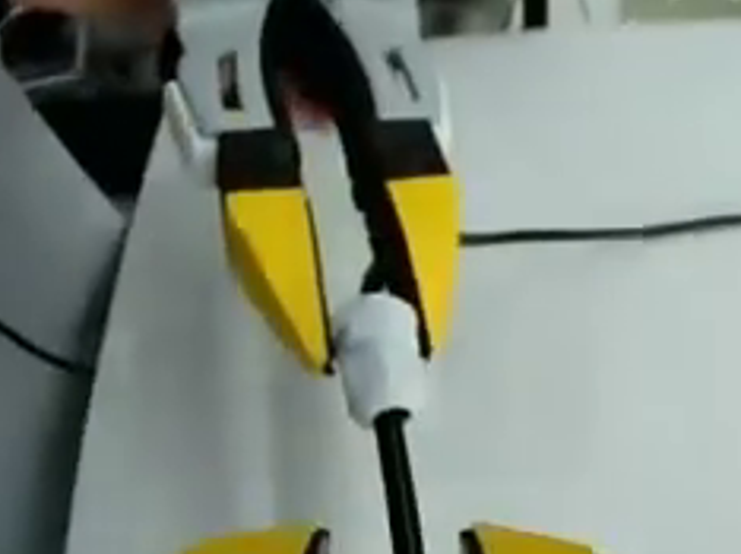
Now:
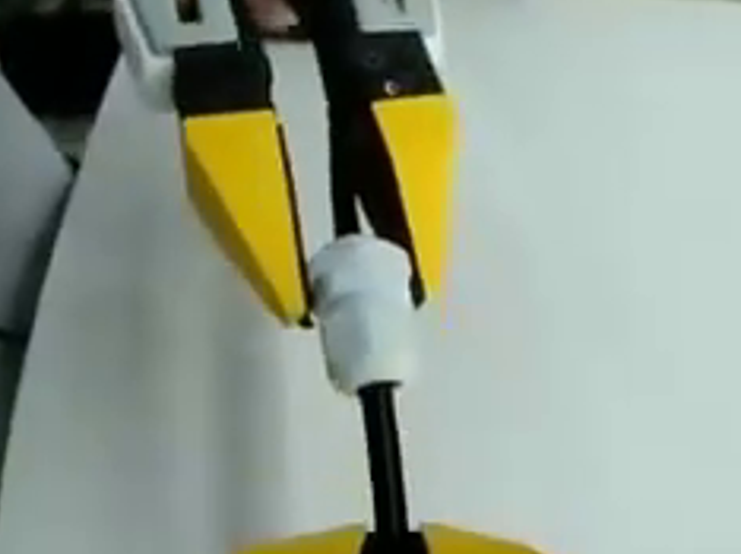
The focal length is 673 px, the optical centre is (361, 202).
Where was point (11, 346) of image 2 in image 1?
[78, 378]
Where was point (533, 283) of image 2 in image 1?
[561, 288]
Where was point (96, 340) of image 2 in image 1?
[159, 370]
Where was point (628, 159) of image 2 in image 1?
[642, 173]
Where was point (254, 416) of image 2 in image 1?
[312, 423]
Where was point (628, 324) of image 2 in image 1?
[654, 315]
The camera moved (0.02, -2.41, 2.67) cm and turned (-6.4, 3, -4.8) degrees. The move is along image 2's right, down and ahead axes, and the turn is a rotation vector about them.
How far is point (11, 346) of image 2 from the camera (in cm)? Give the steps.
In image 1: (78, 378)
Lens distortion: too large to triangulate
Depth by eye ~ 28.4 cm
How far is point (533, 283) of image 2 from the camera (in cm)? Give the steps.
In image 1: (561, 288)
Lens distortion: too large to triangulate
Depth by eye ~ 30.9 cm
